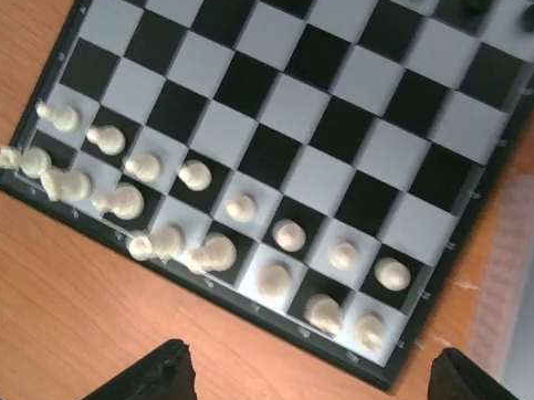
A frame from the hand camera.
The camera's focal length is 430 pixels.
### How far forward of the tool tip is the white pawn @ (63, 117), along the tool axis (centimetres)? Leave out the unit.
18.3

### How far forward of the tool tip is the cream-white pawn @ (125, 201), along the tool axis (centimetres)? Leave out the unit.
15.7

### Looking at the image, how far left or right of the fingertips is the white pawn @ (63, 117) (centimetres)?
left: 15.2

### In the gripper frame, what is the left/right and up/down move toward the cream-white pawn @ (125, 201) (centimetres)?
left: 11.2 / down: 3.7

